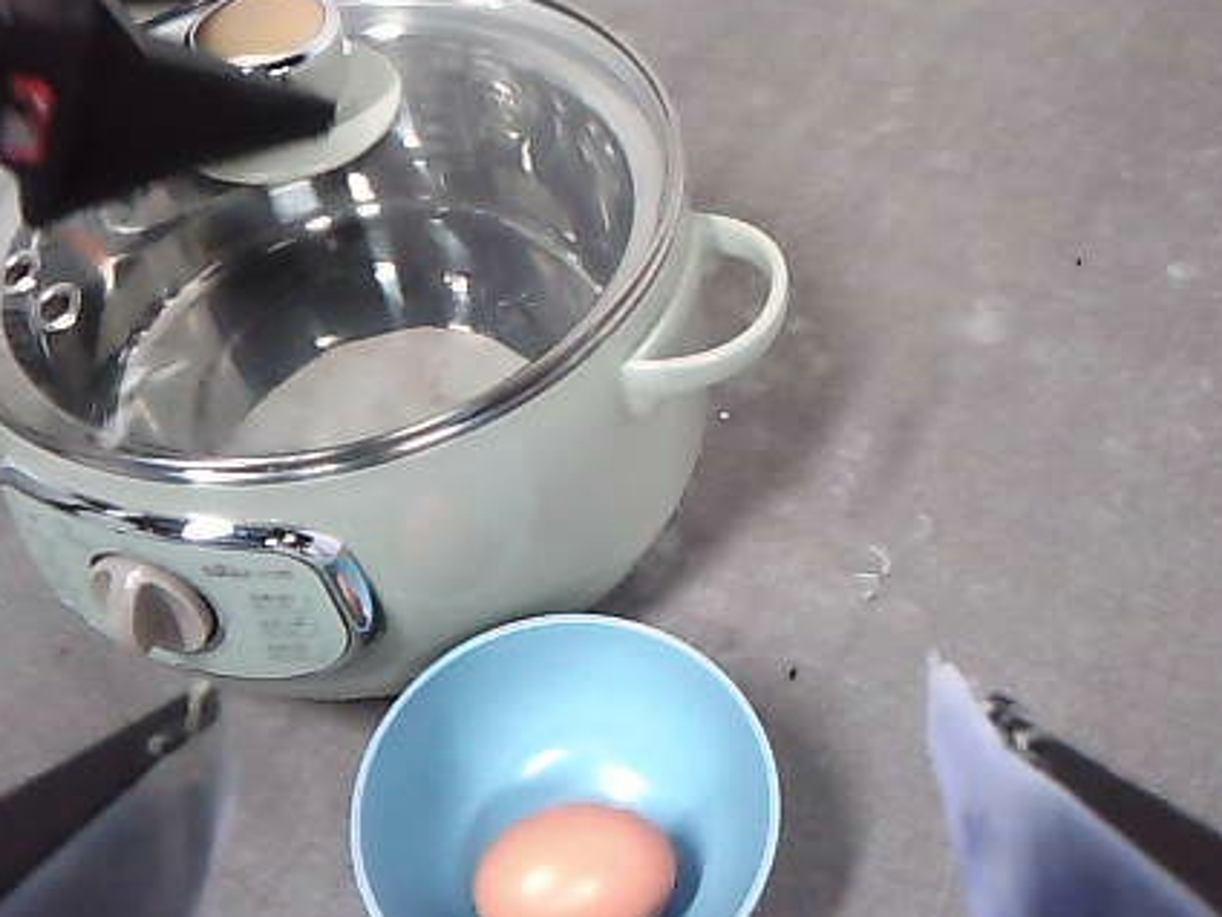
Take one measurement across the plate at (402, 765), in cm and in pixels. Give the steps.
Physical size: about 12.2 cm
Edges: (350, 820), (782, 820)
Size in pixels = 782 - 350 = 432 px
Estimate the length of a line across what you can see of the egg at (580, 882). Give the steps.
Physical size: about 5.8 cm
Edges: (474, 882), (675, 882)
Size in pixels = 675 - 474 = 201 px
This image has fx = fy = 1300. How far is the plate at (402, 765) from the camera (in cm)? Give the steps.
Distance = focal length * physical size / size in pixels = 1300 * 12.2 / 432 = 36.7 cm
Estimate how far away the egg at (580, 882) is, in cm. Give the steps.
Distance = focal length * physical size / size in pixels = 1300 * 5.8 / 201 = 37.5 cm
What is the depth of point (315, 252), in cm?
51.2
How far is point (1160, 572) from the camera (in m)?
0.456
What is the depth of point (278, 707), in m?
0.451
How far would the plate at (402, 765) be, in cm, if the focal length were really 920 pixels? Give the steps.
Distance = focal length * physical size / size in pixels = 920 * 12.2 / 432 = 26.0 cm
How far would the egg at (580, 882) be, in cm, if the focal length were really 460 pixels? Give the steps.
Distance = focal length * physical size / size in pixels = 460 * 5.8 / 201 = 13.3 cm
